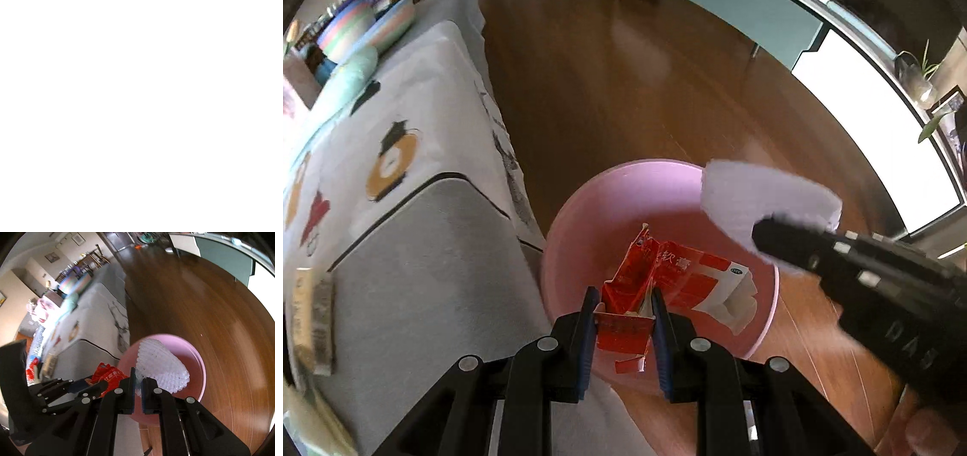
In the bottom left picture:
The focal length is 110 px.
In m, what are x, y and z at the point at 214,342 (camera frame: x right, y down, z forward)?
(0.408, -0.017, 0.448)

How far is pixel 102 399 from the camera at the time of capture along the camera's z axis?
0.069m

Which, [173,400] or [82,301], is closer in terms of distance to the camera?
[173,400]

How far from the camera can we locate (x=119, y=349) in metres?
0.361

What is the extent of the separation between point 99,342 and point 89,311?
0.331 ft

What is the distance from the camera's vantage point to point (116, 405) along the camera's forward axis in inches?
2.64

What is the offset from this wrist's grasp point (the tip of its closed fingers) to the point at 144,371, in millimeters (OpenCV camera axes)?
(8, 0, 12)

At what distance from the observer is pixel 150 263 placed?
3.981ft

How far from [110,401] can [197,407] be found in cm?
6.3

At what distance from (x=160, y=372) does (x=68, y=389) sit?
5.37 inches

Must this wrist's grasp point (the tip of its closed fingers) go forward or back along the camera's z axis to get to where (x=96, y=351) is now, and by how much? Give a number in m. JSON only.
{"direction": "forward", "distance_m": 0.122}

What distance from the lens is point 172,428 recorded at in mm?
43

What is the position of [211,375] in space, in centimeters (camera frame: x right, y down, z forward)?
(34.8, 14.0, 39.2)

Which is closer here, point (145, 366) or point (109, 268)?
point (145, 366)

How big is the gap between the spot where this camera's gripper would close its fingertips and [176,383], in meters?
0.054

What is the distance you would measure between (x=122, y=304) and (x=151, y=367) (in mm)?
465

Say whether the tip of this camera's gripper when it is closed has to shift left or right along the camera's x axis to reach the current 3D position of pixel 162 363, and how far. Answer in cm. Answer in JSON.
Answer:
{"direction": "right", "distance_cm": 3.3}

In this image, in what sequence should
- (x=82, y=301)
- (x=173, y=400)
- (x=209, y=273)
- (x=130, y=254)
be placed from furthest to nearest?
(x=130, y=254) → (x=209, y=273) → (x=82, y=301) → (x=173, y=400)

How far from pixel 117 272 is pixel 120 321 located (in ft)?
1.582

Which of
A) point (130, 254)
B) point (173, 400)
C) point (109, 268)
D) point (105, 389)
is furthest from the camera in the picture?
point (130, 254)

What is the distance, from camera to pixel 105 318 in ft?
1.088

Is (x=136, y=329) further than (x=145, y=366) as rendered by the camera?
Yes

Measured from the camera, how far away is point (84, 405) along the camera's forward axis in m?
0.061

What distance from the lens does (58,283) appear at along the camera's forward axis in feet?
6.963

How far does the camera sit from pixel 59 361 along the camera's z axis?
0.784 feet

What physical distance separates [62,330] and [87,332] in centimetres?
19.9

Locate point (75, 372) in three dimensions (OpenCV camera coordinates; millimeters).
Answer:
(-125, 55, 182)
